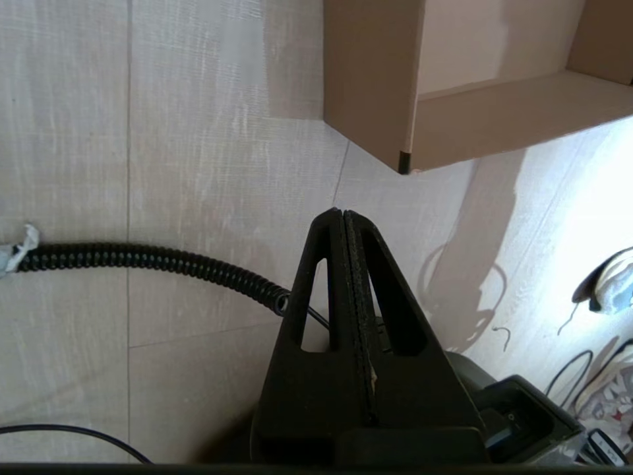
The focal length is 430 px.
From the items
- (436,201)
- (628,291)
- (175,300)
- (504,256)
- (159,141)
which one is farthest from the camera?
(628,291)

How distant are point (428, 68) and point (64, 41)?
0.301 m

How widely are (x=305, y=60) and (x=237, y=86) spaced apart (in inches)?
2.38

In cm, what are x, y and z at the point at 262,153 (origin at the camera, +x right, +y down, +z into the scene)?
(-4.8, -7.4, 37.3)

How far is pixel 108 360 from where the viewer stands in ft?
1.329

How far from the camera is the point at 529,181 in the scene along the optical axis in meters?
0.581

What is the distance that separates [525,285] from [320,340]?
0.411 meters

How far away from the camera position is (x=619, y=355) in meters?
1.221

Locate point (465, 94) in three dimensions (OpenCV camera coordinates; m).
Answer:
(0.149, -0.145, 0.434)

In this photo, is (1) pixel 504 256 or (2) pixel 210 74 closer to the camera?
(2) pixel 210 74

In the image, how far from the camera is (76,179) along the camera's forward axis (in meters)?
0.310

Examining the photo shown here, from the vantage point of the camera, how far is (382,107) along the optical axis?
0.295 m

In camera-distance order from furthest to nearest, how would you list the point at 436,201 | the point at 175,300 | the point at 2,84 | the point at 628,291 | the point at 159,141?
1. the point at 628,291
2. the point at 436,201
3. the point at 175,300
4. the point at 159,141
5. the point at 2,84

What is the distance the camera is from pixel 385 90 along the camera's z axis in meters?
0.287

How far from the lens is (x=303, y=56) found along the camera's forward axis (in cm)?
34.4

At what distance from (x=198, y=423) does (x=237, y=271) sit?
26.7 cm

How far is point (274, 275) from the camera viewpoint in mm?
450

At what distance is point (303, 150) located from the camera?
39.0 centimetres

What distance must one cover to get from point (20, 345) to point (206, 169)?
0.220m

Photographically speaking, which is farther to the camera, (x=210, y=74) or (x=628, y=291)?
(x=628, y=291)

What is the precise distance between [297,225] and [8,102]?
0.832ft

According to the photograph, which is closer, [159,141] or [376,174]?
[159,141]

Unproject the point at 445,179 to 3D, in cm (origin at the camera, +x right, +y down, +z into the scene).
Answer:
(14.9, -6.7, 50.0)
